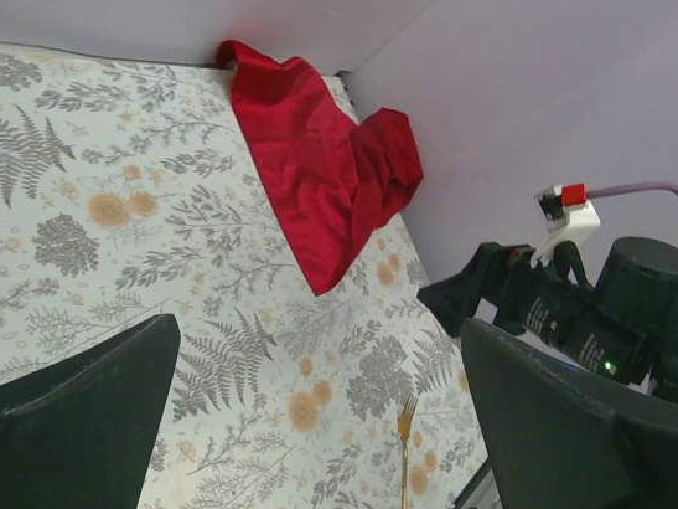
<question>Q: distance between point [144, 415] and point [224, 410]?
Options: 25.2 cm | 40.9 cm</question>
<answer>40.9 cm</answer>
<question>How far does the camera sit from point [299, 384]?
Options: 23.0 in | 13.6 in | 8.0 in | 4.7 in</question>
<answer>23.0 in</answer>
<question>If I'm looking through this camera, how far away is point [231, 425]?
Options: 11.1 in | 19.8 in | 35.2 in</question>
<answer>19.8 in</answer>
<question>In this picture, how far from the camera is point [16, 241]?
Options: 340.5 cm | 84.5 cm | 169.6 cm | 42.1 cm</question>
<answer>42.1 cm</answer>
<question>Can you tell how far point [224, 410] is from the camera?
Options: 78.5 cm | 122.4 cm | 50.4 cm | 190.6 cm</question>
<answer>50.4 cm</answer>
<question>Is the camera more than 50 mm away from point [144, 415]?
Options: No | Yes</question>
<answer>Yes</answer>
